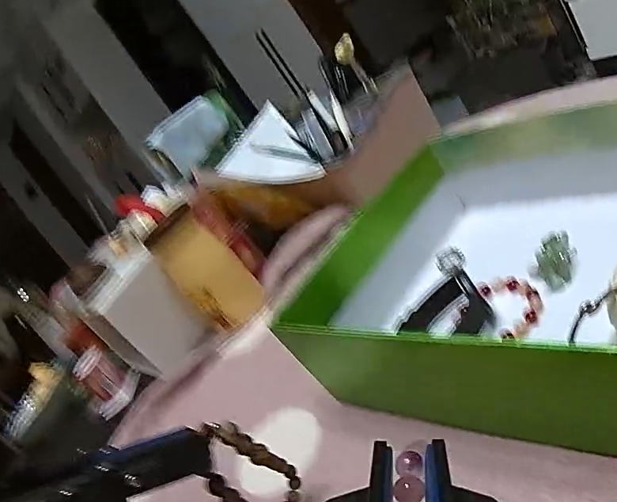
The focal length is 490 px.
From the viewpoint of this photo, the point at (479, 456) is 20.7 cm away.
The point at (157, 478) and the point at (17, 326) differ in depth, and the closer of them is the point at (157, 478).
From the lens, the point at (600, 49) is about 146.8 cm away.
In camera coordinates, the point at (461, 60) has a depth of 313.5 cm.
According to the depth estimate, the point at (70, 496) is 14.8 cm from the camera.
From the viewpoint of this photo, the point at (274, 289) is 51.3 cm away.
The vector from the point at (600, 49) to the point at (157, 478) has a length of 190.6 cm.
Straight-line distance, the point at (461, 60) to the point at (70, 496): 349.8 cm.
